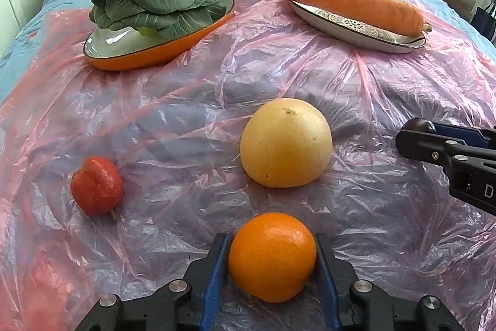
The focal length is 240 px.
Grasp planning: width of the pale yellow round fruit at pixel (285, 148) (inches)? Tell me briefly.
Measured across, the pale yellow round fruit at pixel (285, 148) comes to 1.9 in.
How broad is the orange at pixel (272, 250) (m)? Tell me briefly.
Measured across, the orange at pixel (272, 250) comes to 0.036 m.
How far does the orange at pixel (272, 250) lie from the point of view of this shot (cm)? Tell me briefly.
The camera is separated from the orange at pixel (272, 250) by 9.2 cm.
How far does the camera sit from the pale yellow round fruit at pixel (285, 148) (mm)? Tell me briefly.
The pale yellow round fruit at pixel (285, 148) appears at a camera distance of 115 mm.
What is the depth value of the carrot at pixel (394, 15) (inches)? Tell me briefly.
Seen from the camera, the carrot at pixel (394, 15) lies at a depth of 8.2 in.
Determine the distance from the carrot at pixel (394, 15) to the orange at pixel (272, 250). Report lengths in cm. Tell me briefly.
Going straight from the carrot at pixel (394, 15) to the orange at pixel (272, 250) covers 29.1 cm.
